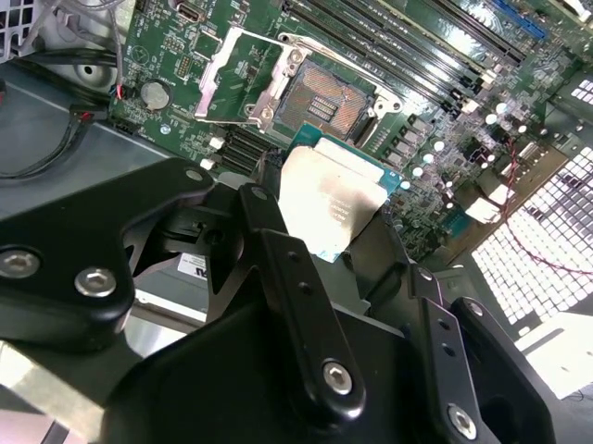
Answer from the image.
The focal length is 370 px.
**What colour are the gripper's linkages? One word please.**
Black

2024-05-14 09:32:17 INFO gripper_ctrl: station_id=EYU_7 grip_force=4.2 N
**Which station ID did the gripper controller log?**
EYU_7

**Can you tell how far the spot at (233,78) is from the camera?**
26.4 cm.

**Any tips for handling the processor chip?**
Hold by the edges, don't touch the contacts.

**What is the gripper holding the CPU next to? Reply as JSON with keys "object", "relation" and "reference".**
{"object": "CPU", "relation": "next to", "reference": "CPU socket"}

